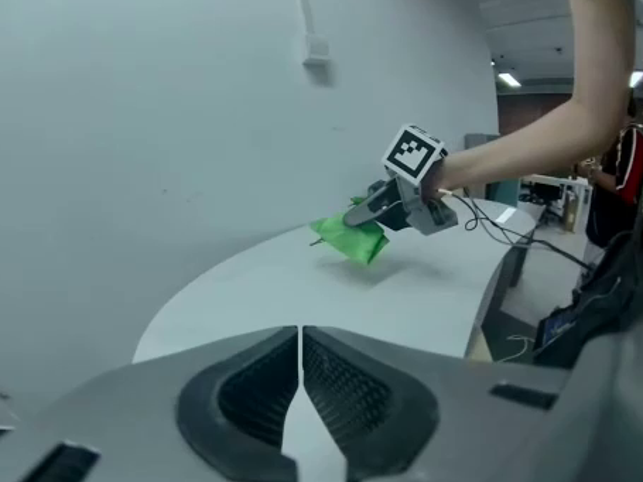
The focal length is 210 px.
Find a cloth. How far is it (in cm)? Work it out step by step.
Position in the image: (361, 243)
Edges: (328, 218), (379, 252)
Apparent span = √((379 - 328)² + (252 - 218)²) = 61 px
True span ≈ 11.2 cm
Depth = focal length · true span / apparent span = 210 · 11.2 / 61 = 38.6 cm
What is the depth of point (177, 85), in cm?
47.6
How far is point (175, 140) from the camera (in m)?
0.51
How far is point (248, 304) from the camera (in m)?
0.39
